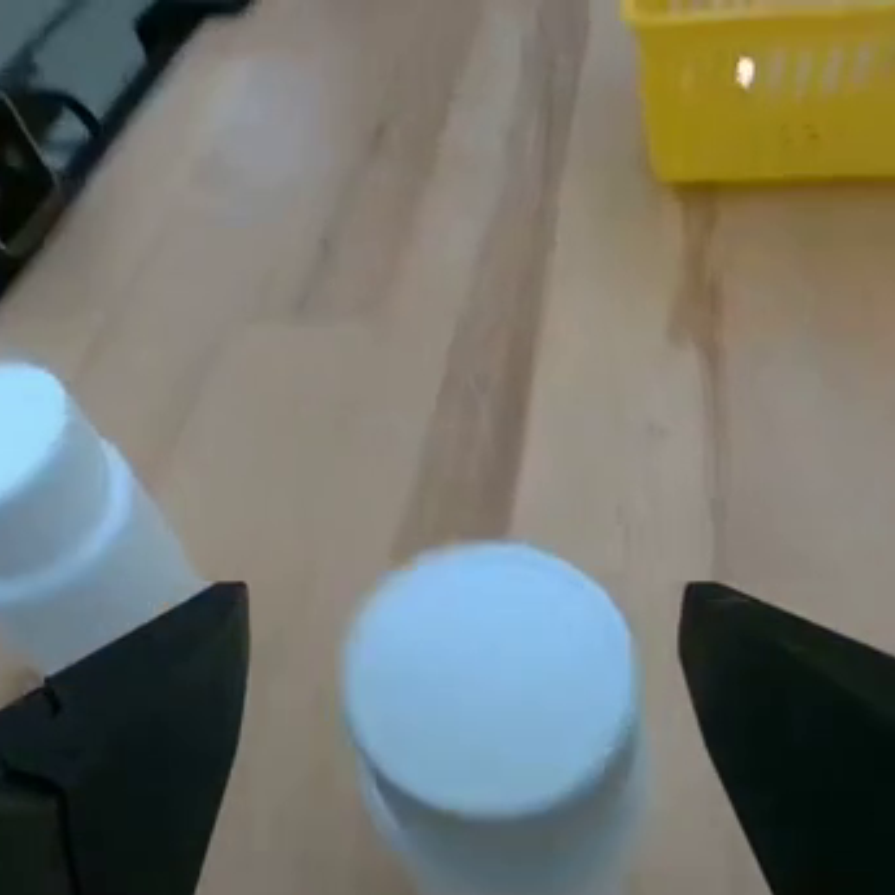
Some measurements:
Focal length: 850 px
Q1. Measured against the round white cap at 489,662, does the yellow basket at 800,89 sit left or right in the frame?
A1. right

Q2. I need the image direction: is the yellow basket at 800,89 up or down from the round white cap at 489,662 in this shot?
A2. up

Q3. i need to know: does the round white cap at 489,662 go farther from the camera or closer to the camera when it's moved to the yellow basket at 800,89?
A3. farther

